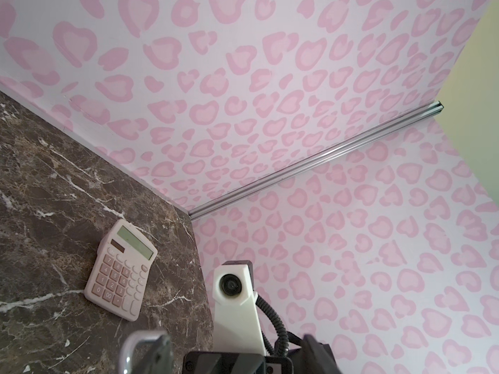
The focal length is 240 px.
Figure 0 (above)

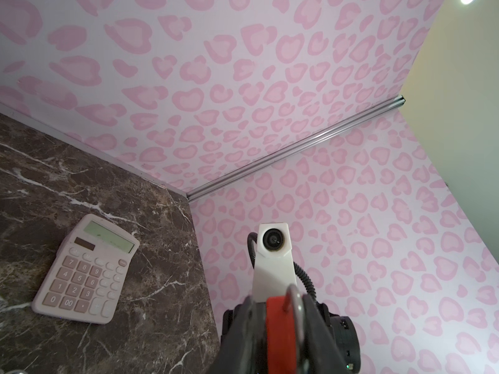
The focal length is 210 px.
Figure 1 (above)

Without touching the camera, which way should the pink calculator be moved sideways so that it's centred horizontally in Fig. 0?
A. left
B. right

B

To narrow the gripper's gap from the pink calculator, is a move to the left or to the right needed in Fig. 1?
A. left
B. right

A

